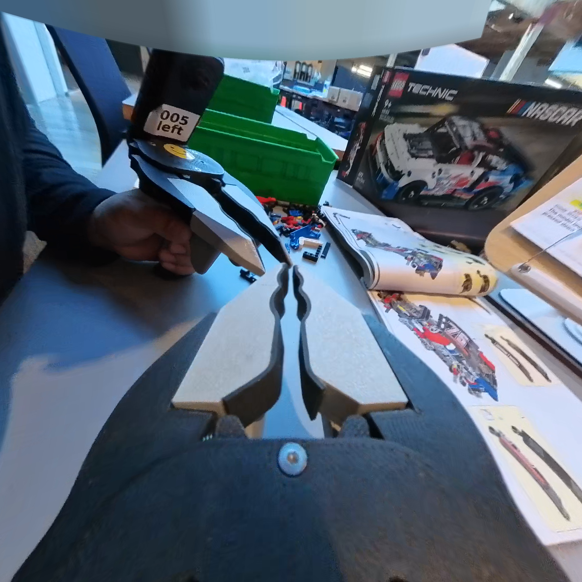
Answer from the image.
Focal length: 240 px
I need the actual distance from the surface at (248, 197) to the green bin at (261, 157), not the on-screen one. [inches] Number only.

10.6

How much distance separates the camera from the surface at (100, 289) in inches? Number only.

9.6

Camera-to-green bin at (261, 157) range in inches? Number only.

17.6

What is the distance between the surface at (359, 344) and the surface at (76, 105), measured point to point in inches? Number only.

207.5

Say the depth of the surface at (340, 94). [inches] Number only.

113.1

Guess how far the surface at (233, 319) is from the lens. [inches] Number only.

3.6

